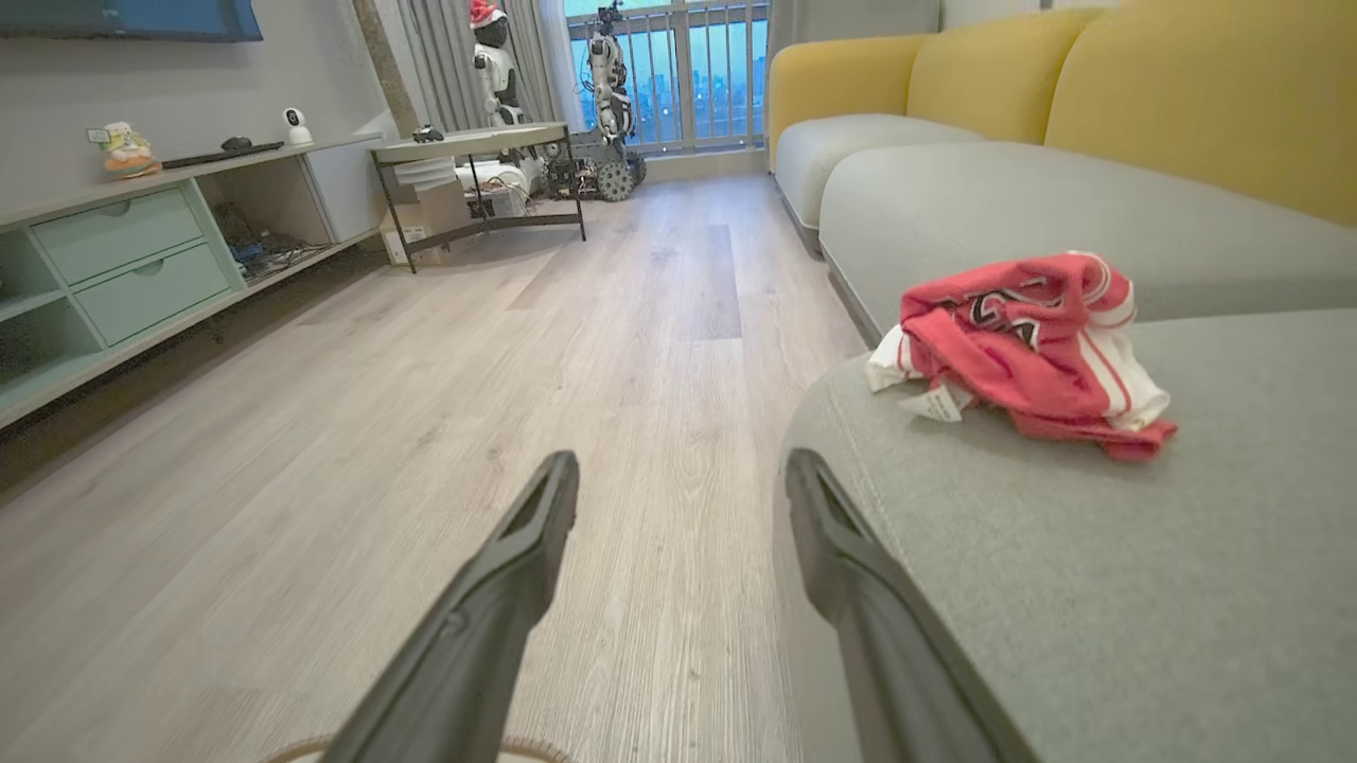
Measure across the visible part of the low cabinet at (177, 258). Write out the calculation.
Physical size ≈ 36.5 cm
Edge pixels: (137, 179), (207, 316)
Size in pixels = √((207 - 137)² + (316 - 179)²) = 154 px
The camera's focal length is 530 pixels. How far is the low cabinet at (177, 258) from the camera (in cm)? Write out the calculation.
Depth = focal length × physical size / size in pixels = 530 × 36.5 / 154 = 125.6 cm
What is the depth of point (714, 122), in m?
3.629
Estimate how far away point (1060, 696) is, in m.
0.209
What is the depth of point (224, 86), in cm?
189.4
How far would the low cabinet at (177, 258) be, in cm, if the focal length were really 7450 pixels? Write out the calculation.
Depth = focal length × physical size / size in pixels = 7450 × 36.5 / 154 = 1765.7 cm
